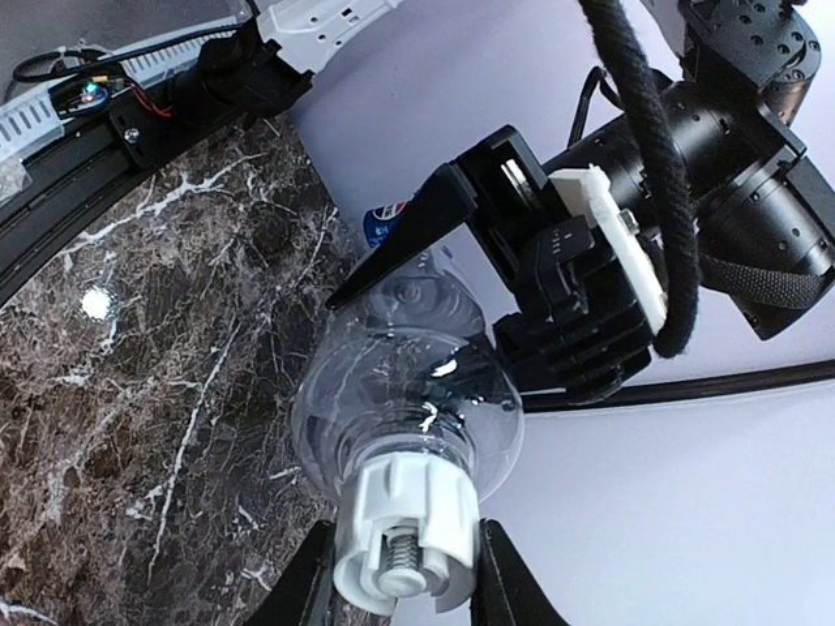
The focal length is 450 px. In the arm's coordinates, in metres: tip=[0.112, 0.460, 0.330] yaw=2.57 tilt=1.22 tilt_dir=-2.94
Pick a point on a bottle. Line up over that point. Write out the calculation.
Bottle: pixel (407, 410)
Where the gripper would land: (20, 440)
Error right in the picture ≈ 0.010 m
Error up in the picture ≈ 0.031 m
Picture right, in the arm's axes = (cos(yaw), sin(yaw)) = (cos(2.57), sin(2.57)) = (-0.841, 0.541)
Picture up, in the arm's axes = (-sin(yaw), cos(yaw)) = (-0.541, -0.841)
Move = error right · picture right + error up · picture up = 0.010 · (-0.841, 0.541) + 0.031 · (-0.541, -0.841) = (-0.025, -0.021) m
Target = tip + move = (0.112, 0.460) + (-0.025, -0.021) = (0.087, 0.439) m
Distance to move = √((-0.025)² + (-0.021)²) = 0.033 m
Lined up before moving (within 0.02 m)? 0.033 ≥ 0.02, so no
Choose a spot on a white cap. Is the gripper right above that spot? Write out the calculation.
White cap: pixel (410, 502)
Where the gripper would land: (20, 440)
Error right in the picture ≈ -0.013 m, ignoring height (the point only appears right of the landing spot because of the viewpoint)
Error up in the picture ≈ 0.012 m, ignoring height (the point only appears below the landing spot because of the viewpoint)
Picture right, in the arm's axes = (cos(yaw), sin(yaw)) = (cos(2.57), sin(2.57)) = (-0.841, 0.541)
Picture up, in the arm's axes = (-sin(yaw), cos(yaw)) = (-0.541, -0.841)
Move = error right · picture right + error up · picture up = -0.013 · (-0.841, 0.541) + 0.012 · (-0.541, -0.841) = (0.004, -0.017) m
Target = tip + move = (0.112, 0.460) + (0.004, -0.017) = (0.116, 0.443) m
Distance to move = √(0.004² + (-0.017)²) = 0.017 m
Lined up (within 0.02 m)? 0.017 < 0.02, so yes
